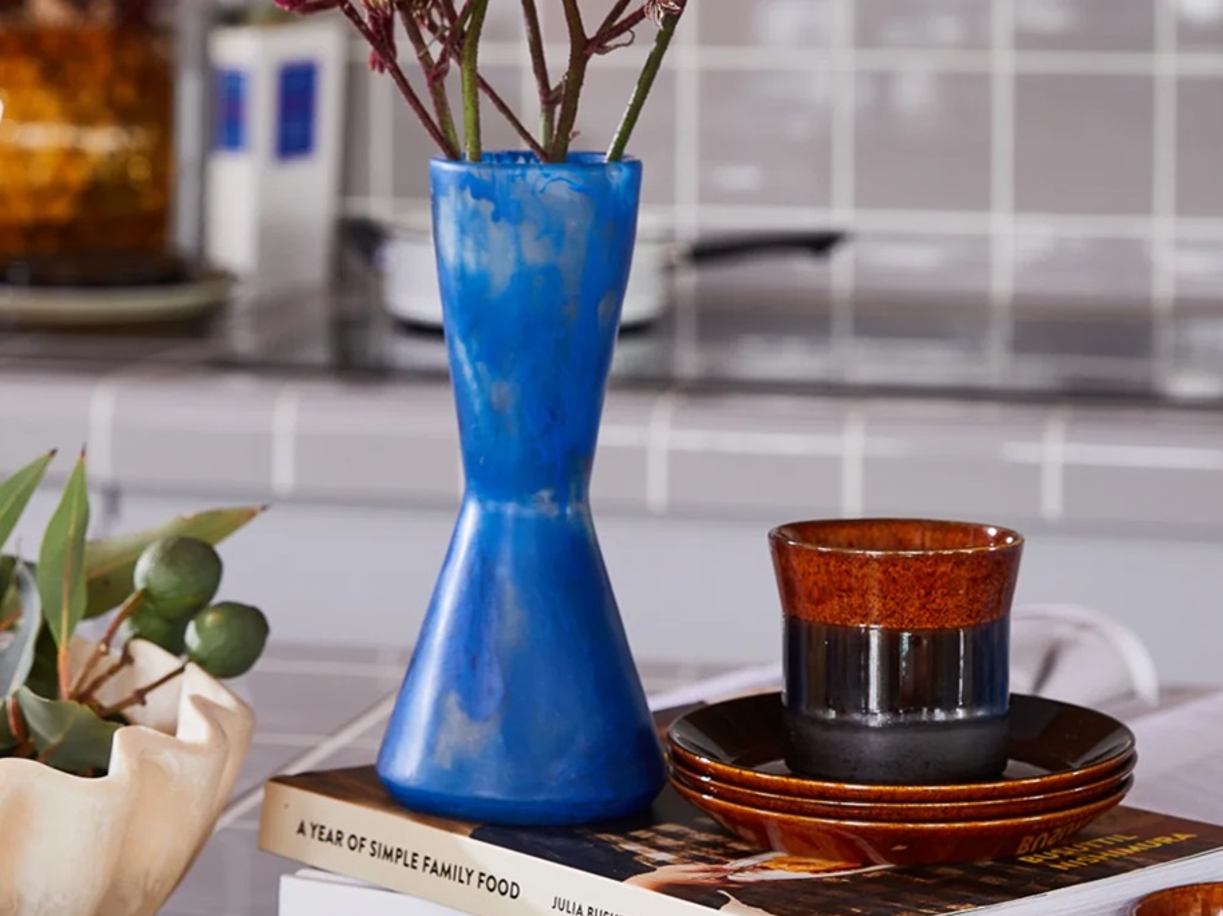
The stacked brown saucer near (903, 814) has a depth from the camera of 139.3cm.
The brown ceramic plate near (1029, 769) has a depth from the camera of 145.0cm.
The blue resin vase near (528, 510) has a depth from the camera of 148.5cm.
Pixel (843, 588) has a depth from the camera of 141.2cm.
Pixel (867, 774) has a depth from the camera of 140.8cm.
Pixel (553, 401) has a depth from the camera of 148.7cm.
